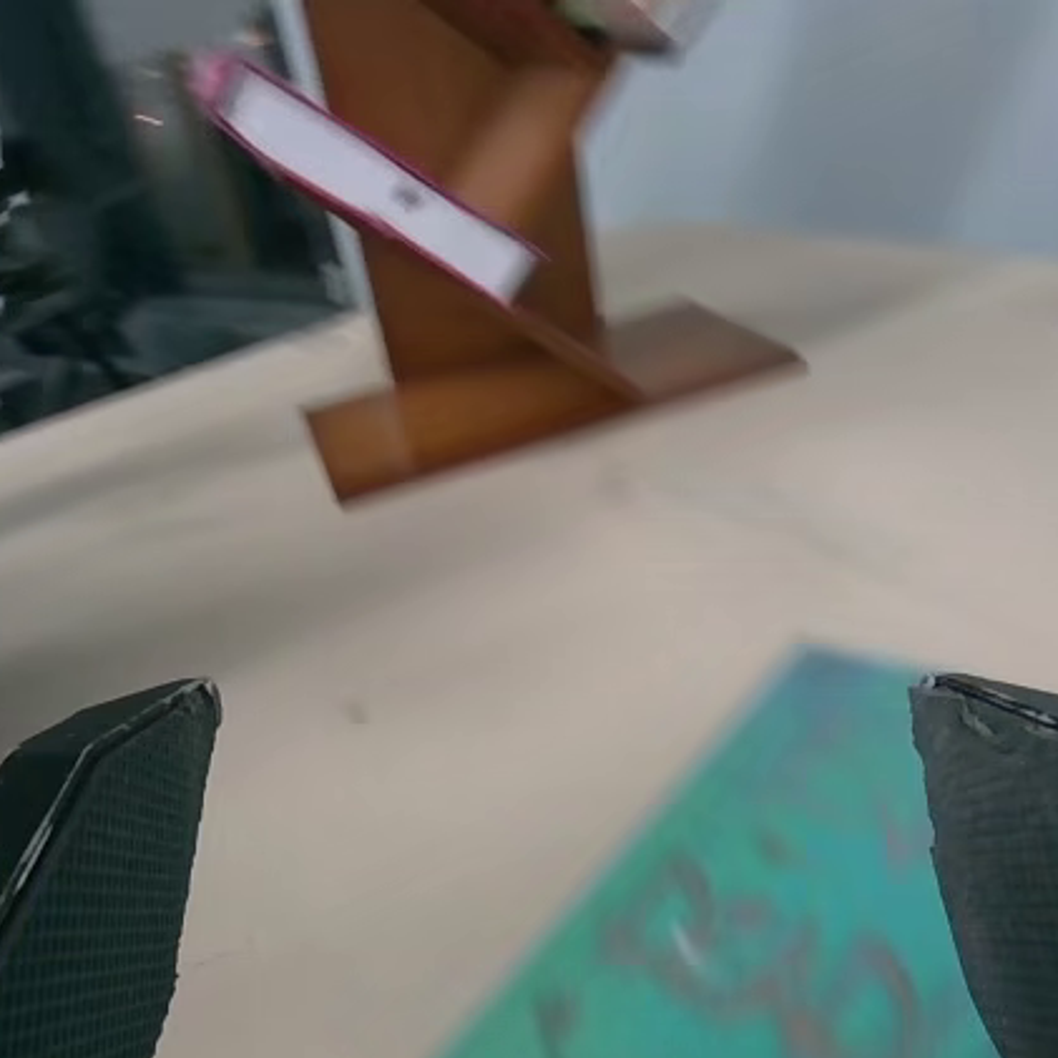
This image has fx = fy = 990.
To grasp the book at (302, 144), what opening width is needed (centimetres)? Approximately 3.5 centimeters.
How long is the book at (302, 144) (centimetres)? Approximately 16.9 centimeters.
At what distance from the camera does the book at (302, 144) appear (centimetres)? Approximately 43.3 centimeters.
